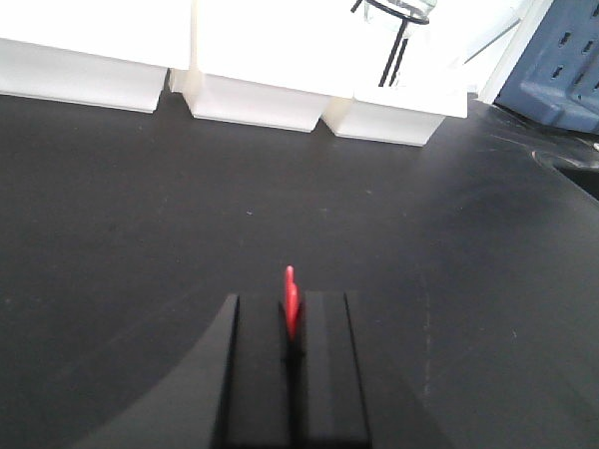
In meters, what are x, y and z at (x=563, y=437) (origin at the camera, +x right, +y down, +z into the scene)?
(0.148, 0.120, 0.288)

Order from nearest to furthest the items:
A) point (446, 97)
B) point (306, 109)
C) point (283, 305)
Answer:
point (283, 305), point (306, 109), point (446, 97)

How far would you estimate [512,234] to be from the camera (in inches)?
18.91

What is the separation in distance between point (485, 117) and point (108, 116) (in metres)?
0.624

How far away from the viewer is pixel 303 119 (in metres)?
0.484

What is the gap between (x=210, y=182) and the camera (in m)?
0.366

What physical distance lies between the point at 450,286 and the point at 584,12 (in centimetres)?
70.2

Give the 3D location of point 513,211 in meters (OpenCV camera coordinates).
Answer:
(0.226, -0.015, 0.529)

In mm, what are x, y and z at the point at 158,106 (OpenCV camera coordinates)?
(-124, -104, 429)

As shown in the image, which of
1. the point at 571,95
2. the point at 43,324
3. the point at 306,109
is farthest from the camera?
the point at 571,95

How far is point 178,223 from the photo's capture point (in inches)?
12.41

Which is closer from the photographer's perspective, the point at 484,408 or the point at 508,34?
the point at 484,408

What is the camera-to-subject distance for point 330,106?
1.698ft

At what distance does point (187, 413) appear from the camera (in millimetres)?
72

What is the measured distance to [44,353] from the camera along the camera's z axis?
0.704 ft

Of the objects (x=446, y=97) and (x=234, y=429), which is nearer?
(x=234, y=429)

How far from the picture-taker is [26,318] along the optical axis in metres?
0.224

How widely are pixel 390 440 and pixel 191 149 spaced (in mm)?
348

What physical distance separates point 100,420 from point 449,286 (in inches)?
10.07

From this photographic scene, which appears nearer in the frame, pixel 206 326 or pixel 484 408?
pixel 206 326

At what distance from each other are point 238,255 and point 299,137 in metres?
0.206

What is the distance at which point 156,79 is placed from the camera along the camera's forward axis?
390 mm

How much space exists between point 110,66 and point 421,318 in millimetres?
289
